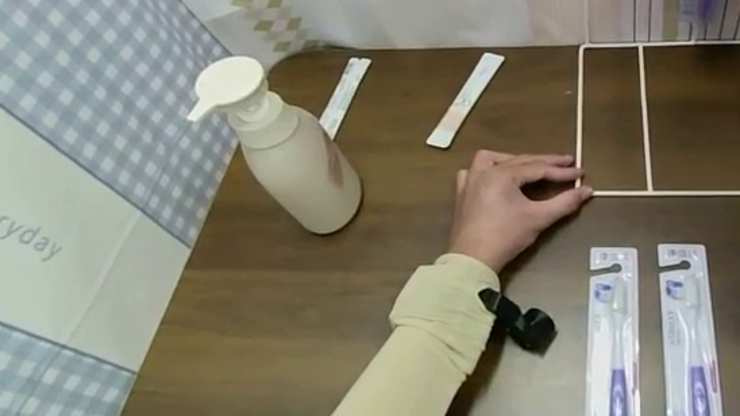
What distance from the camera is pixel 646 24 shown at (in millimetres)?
625

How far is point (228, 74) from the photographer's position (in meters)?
0.50

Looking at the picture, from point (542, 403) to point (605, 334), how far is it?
0.247ft

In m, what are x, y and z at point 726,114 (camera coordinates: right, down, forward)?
(0.350, -0.098, 0.581)

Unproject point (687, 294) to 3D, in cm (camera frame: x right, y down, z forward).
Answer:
(25.5, 8.4, 50.1)

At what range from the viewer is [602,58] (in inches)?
26.05

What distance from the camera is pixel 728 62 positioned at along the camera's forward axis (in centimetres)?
60.5

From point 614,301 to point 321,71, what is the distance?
17.48 inches

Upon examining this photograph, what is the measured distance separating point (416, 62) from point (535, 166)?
0.24m

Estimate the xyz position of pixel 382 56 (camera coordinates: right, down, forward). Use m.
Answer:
(0.011, -0.193, 0.762)

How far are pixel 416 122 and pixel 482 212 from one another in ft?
0.59

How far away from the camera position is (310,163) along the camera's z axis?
1.864 feet

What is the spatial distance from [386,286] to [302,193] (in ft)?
0.38

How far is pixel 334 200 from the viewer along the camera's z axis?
614 mm

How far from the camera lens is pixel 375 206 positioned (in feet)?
2.17

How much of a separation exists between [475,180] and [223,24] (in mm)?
335

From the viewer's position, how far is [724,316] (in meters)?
0.49

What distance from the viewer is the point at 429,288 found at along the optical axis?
1.714ft
